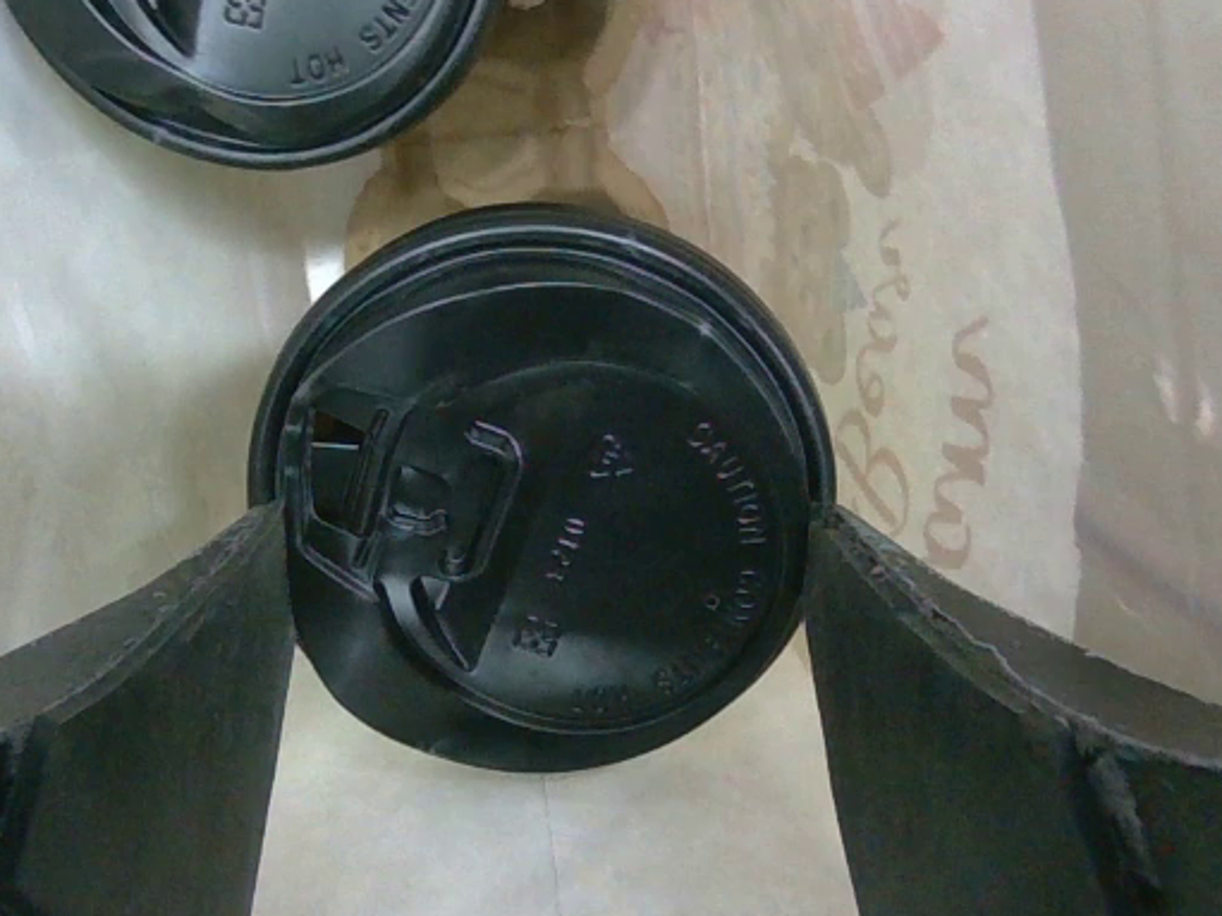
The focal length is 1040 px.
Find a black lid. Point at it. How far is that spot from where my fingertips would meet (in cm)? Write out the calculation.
Where the fingertips would meet: pixel (553, 526), depth ≈ 15.0 cm
Black lid: pixel (544, 443), depth ≈ 14.2 cm
Forward = object depth - fingertip depth = 14.2 - 15.0 = -0.8 cm
Right of the fingertips ≈ -0.1 cm
Down from the fingertips ≈ -1.2 cm
Distance = sqrt(forward^2 + right^2 + down^2) = sqrt((-0.8)^2 + (-0.1)^2 + (-1.2)^2) = 1.4 cm
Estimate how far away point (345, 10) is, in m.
0.178
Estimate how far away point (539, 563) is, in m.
0.146
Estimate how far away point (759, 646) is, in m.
0.151
